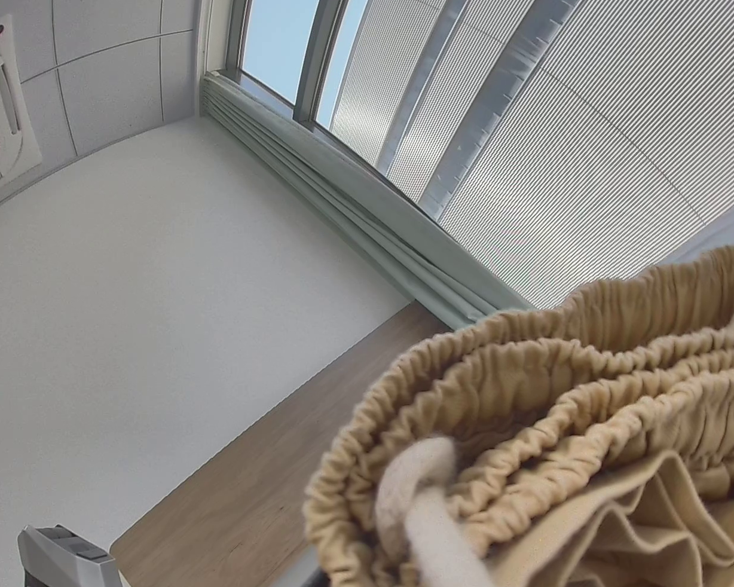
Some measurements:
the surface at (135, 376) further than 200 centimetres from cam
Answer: no
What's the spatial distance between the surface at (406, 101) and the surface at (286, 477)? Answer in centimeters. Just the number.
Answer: 142.8
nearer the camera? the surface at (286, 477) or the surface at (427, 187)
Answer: surface at (286, 477)
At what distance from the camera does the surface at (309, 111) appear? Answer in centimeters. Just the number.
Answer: 159.1
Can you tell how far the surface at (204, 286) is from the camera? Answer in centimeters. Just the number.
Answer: 121.7
